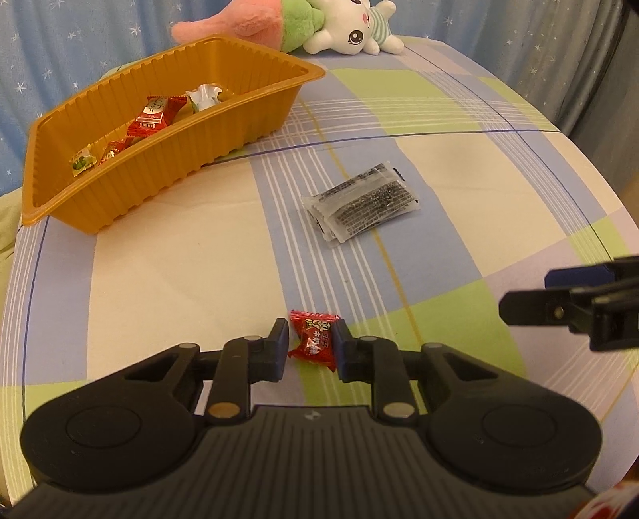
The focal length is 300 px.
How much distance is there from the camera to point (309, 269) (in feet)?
0.662

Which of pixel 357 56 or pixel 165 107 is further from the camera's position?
pixel 357 56

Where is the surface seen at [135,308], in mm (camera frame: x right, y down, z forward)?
(-122, 38, 177)

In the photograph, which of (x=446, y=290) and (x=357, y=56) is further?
(x=357, y=56)

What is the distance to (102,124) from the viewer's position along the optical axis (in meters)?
0.269

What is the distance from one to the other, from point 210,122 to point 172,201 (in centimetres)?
7.4

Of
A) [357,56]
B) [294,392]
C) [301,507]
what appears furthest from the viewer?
[357,56]

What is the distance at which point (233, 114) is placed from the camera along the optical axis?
21.3 cm

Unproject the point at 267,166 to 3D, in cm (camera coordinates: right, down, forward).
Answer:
(-4.0, -7.8, 25.6)

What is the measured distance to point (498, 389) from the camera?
0.060 metres

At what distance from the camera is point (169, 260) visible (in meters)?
0.199

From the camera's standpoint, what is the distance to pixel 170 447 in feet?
0.146

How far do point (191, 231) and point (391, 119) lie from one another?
248 millimetres

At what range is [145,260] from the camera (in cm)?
19.8

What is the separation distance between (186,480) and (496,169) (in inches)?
14.05

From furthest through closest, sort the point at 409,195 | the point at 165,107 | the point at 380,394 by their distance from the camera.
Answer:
the point at 165,107, the point at 409,195, the point at 380,394

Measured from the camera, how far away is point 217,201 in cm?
23.1

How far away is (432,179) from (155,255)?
24.7 centimetres

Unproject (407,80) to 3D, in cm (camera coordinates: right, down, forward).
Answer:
(14.2, -26.2, 38.0)

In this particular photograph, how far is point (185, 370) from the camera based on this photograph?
75mm

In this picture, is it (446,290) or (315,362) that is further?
(446,290)

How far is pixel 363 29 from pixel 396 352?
496mm

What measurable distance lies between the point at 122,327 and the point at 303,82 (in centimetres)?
23.4
